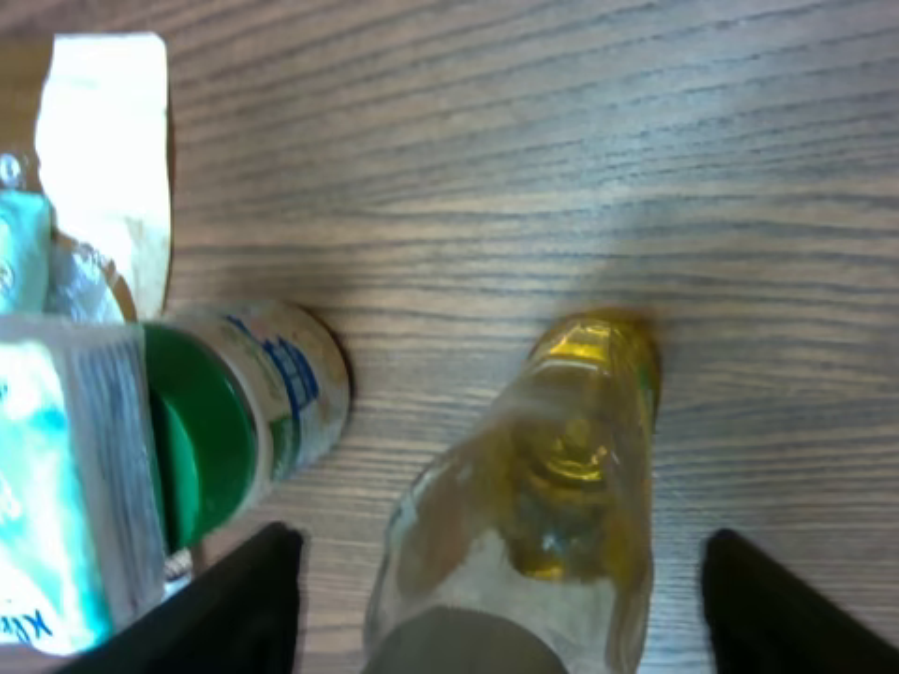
**Question:** Work out how far left or right the packet @ [44, 111] is from the claw. [centimetres] A rough figure will do. Say it as you would aloud.
**Answer:** left eighteen centimetres

**Question:** How far in the gripper's pointing direction does the packet @ [44, 111] lie beyond the fingertips? [centimetres] A rough figure will do. Say it as you would aloud.
**Answer:** sixteen centimetres

**Question:** Give the vertical distance between the gripper's pointing direction and the packet @ [44, 111] in the hand-mounted camera view. [centimetres] A rough figure will do. Say it as you would aloud.
**Answer:** up five centimetres

